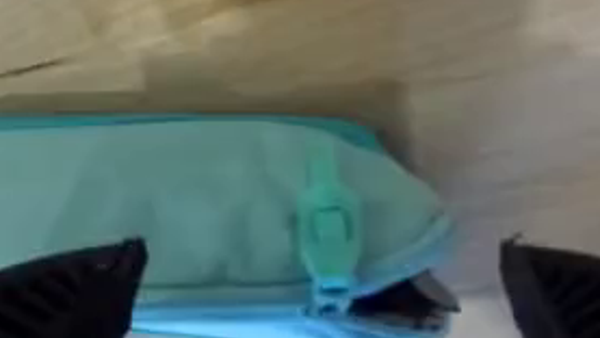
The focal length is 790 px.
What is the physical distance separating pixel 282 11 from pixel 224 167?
0.071 meters

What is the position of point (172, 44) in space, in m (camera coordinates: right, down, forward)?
(-0.048, -0.047, 0.299)

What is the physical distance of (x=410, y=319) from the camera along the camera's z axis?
0.818 ft

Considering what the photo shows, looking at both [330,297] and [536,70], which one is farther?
[536,70]

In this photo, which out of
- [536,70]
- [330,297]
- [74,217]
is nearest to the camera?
[330,297]

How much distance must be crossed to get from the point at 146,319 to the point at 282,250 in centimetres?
4.4

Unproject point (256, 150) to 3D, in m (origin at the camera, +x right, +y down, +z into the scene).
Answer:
(-0.014, -0.006, 0.261)

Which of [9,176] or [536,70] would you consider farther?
[536,70]

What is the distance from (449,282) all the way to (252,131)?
0.361ft

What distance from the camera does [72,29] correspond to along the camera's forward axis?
30.0cm

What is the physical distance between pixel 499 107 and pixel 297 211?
10.5 centimetres

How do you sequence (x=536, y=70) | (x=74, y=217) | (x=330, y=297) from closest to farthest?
(x=330, y=297) < (x=74, y=217) < (x=536, y=70)

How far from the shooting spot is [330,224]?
0.226m

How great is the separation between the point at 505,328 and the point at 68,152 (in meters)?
0.188

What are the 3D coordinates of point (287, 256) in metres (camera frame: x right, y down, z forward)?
(-0.004, 0.026, 0.230)

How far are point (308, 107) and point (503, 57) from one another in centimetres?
7.5

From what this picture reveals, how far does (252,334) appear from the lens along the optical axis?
0.238 metres

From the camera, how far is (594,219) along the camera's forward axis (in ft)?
1.015

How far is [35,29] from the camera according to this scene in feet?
0.989

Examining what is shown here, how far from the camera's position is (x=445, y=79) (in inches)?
11.66

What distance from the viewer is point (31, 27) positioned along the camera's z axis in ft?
0.988

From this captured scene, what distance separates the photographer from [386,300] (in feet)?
0.807

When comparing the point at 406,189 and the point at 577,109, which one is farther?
the point at 577,109
